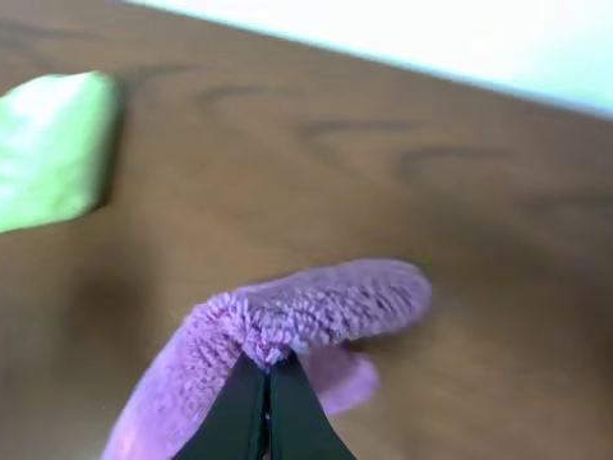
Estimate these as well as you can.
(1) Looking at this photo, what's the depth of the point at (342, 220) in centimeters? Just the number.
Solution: 34.6
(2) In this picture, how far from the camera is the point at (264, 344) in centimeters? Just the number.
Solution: 8.4
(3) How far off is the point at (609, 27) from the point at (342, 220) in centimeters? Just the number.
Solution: 24.6
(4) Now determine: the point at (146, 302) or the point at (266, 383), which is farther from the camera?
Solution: point at (146, 302)
